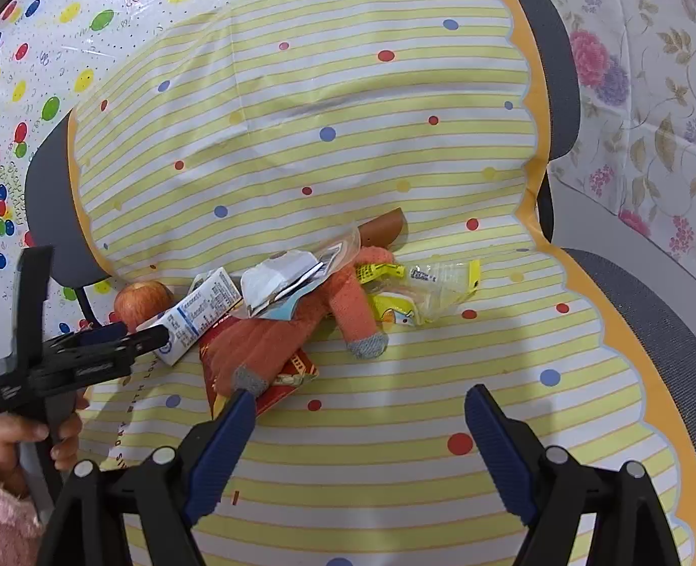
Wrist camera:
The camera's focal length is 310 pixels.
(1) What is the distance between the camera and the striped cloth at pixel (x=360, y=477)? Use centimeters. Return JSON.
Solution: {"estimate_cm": 15.1}
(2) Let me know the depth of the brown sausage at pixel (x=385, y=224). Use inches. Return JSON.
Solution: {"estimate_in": 12.4}
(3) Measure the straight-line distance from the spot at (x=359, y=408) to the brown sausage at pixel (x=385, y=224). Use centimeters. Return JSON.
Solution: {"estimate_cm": 18.9}
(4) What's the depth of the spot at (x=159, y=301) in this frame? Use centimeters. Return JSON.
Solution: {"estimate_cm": 35.6}
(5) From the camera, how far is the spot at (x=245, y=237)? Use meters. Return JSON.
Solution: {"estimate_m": 0.329}
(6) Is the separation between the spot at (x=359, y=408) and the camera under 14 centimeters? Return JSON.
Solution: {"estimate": false}
